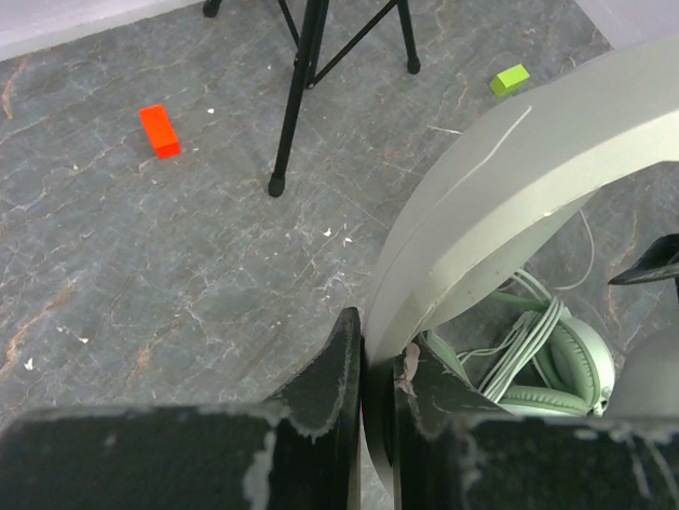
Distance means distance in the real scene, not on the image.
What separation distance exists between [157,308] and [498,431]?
0.50 metres

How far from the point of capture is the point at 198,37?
60.1cm

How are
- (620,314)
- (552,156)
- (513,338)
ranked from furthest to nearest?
(620,314) > (513,338) > (552,156)

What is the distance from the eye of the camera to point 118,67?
56.9 centimetres

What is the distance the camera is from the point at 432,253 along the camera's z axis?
0.293 feet

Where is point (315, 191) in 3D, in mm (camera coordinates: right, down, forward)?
(-27, -75, 563)

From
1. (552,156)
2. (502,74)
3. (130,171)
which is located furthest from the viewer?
(502,74)

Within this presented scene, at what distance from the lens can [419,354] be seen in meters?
0.10

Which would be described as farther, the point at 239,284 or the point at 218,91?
the point at 218,91

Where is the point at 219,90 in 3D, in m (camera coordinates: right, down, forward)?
(-0.144, -0.200, 0.583)

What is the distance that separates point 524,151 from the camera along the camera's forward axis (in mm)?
81

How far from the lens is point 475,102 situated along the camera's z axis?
64.8 centimetres

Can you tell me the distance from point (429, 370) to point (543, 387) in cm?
46.4

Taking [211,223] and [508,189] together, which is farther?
[211,223]

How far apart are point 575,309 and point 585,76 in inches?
22.20

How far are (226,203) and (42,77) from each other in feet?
0.81

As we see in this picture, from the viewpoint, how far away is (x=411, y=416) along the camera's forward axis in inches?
2.69

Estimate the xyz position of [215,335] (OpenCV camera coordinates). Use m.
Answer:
(-0.126, 0.083, 0.493)

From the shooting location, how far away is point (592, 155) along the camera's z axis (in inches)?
2.82

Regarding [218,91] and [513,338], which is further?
[218,91]

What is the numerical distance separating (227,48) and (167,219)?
0.794ft

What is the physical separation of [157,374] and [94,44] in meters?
0.39

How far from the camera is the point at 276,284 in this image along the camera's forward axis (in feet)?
1.71
